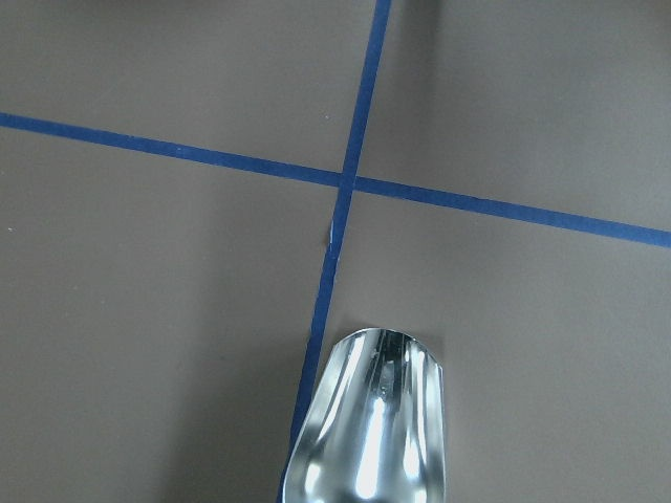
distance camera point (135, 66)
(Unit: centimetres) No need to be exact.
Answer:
Roughly 35 centimetres from the viewpoint.
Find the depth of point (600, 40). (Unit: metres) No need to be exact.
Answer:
Close to 0.32 metres.
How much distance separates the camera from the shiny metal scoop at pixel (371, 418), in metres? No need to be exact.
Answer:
0.31 metres, roughly.
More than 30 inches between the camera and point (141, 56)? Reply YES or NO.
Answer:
NO
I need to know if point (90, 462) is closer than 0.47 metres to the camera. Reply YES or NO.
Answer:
YES
